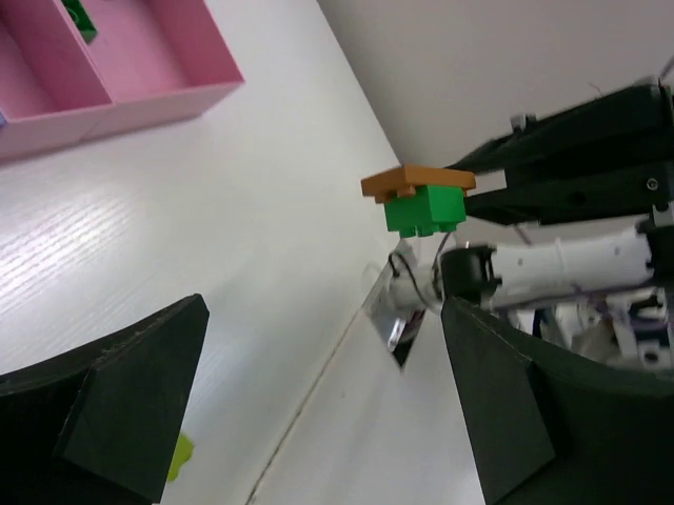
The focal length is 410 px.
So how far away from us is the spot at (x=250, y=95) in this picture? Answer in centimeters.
Approx. 52.3 cm.
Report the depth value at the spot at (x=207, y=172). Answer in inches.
Approx. 17.3 in.
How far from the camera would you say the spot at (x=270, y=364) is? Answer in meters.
Approx. 0.443 m.
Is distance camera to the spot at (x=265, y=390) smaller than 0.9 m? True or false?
True.
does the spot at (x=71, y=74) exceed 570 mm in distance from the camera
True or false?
False.
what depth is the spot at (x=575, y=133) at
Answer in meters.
Approx. 0.226 m.
